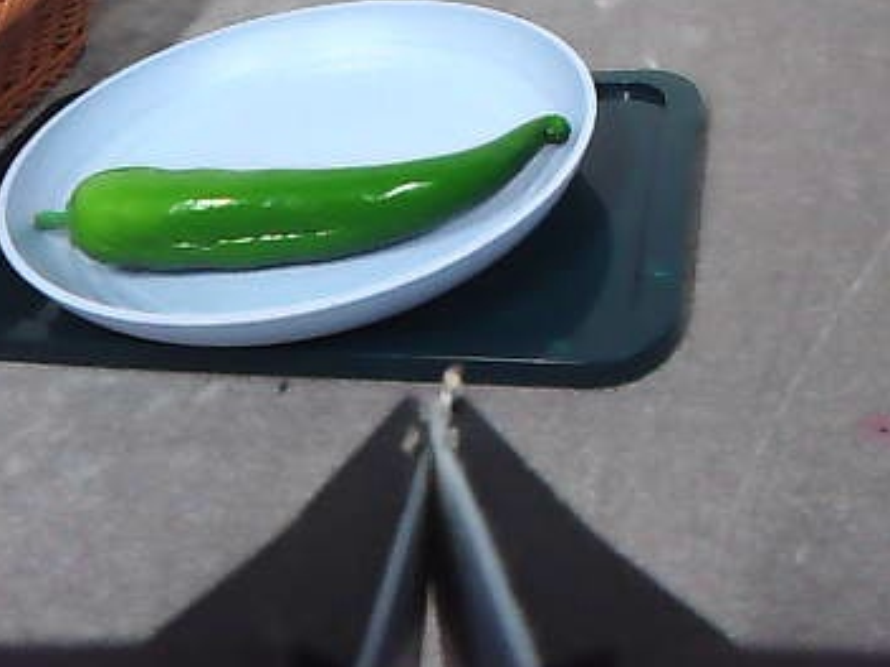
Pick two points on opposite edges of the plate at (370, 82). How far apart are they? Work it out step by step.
Physical size ≈ 18.8 cm
Edges: (0, 250), (596, 101)
Apparent size = √((596 - 0)² + (250 - 101)²) = 614 px
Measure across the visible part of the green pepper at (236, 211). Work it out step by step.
Physical size ≈ 13.7 cm
Edges: (70, 232), (512, 178)
Apparent size = √((512 - 70)² + (232 - 178)²) = 445 px
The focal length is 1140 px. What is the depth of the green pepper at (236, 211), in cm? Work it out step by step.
Depth = focal length · physical size / apparent size = 1140 · 13.7 / 445 = 35.1 cm
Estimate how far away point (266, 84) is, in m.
0.442
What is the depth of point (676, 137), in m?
0.387
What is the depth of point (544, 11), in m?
0.496
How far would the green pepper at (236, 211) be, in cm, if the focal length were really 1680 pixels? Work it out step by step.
Depth = focal length · physical size / apparent size = 1680 · 13.7 / 445 = 51.7 cm
